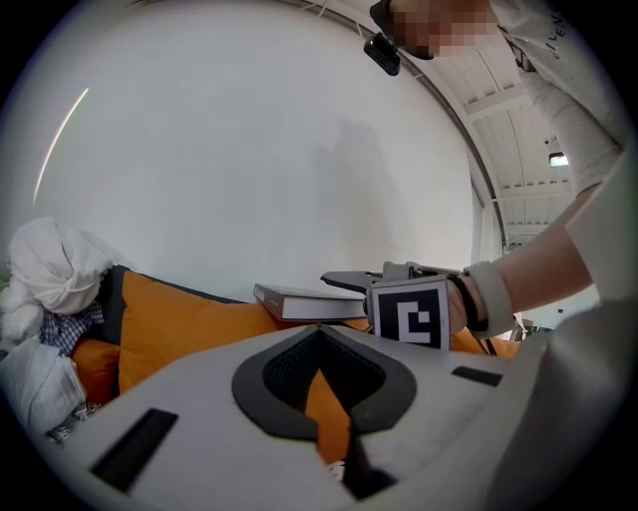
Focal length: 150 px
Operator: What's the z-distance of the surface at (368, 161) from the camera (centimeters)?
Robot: The depth is 52.5 centimeters.
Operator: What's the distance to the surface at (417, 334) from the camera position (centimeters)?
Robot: Depth: 10.5 centimeters.
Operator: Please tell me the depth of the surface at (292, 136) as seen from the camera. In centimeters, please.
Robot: It's roughly 40.8 centimeters from the lens.
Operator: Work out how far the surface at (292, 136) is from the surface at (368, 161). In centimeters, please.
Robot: They're about 30.3 centimeters apart.
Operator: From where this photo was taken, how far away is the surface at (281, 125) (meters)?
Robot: It's roughly 0.392 meters from the lens.
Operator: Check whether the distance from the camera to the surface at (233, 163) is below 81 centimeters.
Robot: Yes
